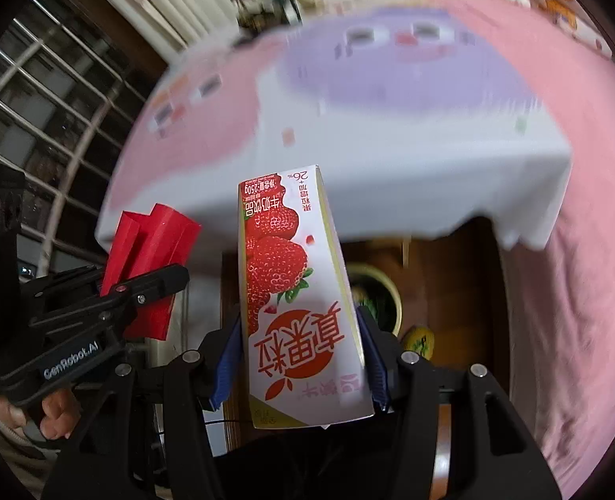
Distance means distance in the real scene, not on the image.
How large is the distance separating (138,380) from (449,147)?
22.7cm

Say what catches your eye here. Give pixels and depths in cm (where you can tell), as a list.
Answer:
- strawberry milk carton [293,296]: 10.5 cm
- barred window [51,114]
- round yellow-rimmed bin [388,296]: 54.7 cm

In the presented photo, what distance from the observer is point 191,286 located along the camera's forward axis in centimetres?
70.5

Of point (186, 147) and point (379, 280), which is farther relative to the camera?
point (379, 280)

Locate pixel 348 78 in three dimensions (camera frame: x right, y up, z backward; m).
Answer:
(0.043, 0.173, -0.200)

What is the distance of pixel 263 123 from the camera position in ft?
0.702

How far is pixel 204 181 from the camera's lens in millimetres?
215

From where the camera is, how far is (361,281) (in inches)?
24.08

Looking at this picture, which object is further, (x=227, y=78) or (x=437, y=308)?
(x=437, y=308)

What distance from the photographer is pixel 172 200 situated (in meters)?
0.225

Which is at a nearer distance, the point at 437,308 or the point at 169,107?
the point at 169,107

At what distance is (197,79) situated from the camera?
33.0 centimetres

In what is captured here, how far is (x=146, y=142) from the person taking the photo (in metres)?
0.309

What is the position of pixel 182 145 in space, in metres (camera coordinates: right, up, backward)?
(-0.156, 0.130, -0.255)

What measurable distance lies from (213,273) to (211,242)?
0.599 m

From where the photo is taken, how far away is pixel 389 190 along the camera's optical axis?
7.56 inches

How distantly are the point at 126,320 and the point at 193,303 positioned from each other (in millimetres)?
681

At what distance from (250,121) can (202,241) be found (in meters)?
0.152
